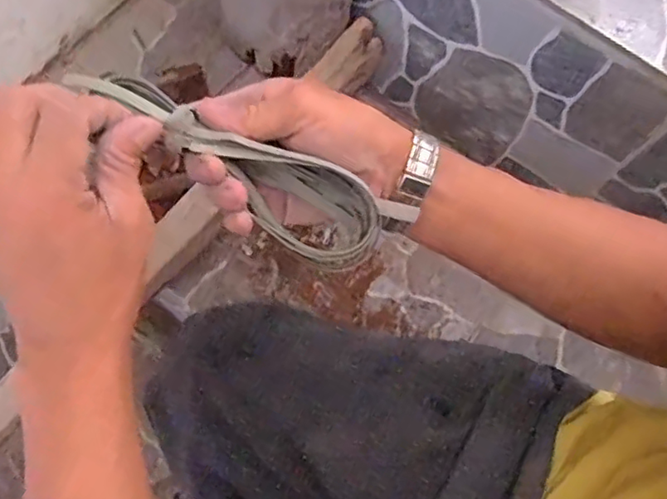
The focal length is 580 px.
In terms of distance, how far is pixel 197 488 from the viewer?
426 millimetres

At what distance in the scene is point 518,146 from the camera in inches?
24.79

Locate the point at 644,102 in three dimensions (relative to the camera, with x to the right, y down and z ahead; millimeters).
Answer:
(257, -121, 514)

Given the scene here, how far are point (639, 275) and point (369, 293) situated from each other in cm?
29.0

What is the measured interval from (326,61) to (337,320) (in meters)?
0.270

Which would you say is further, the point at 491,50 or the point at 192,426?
the point at 491,50

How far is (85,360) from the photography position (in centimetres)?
27.0

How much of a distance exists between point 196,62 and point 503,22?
364 millimetres

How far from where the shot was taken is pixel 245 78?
70.5cm

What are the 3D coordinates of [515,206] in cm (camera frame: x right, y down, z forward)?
(11.6, -2.6, 38.5)

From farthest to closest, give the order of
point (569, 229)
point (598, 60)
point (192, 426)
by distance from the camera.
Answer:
point (598, 60) → point (192, 426) → point (569, 229)

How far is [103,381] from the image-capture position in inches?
10.66

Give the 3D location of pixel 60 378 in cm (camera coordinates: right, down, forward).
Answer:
(-12.8, 6.1, 26.1)

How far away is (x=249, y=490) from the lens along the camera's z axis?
432 mm

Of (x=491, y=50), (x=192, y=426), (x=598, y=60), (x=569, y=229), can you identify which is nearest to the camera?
(x=569, y=229)

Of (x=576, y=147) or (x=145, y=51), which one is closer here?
(x=576, y=147)

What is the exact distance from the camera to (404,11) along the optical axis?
60.6 centimetres

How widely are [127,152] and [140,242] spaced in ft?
0.152

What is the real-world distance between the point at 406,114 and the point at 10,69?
441 mm

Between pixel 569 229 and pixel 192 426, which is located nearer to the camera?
pixel 569 229

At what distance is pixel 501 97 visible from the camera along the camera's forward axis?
0.601m

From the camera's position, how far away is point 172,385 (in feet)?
1.509

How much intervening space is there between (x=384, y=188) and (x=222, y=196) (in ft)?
0.331
